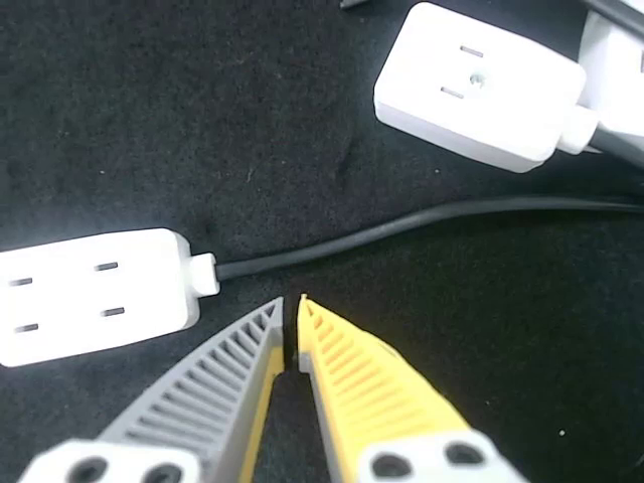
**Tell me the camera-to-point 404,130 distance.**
The camera is separated from point 404,130 by 13.5 cm.

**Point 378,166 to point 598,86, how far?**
The actual distance between point 378,166 and point 598,86 is close to 6.1 cm.

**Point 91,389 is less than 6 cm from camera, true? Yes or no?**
No.

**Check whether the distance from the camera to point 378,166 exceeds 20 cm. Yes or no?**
No.

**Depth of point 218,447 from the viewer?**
In camera coordinates, point 218,447 has a depth of 7.5 cm.

